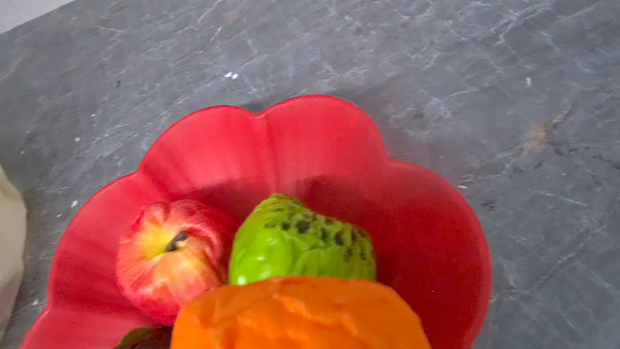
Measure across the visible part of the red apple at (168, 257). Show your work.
True span: about 5.2 cm
Edges: (123, 291), (212, 225)
Span in the image = sqrt((212 - 123)^2 + (291 - 225)^2) = 111 px
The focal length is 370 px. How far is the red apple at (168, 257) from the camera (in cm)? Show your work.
Distance from the camera = focal length * true span / span in the image = 370 * 5.2 / 111 = 17.3 cm
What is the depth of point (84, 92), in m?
0.391
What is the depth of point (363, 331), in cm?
7.3
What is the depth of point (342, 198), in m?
0.227
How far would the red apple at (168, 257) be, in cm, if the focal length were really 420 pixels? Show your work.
Distance from the camera = focal length * true span / span in the image = 420 * 5.2 / 111 = 19.7 cm
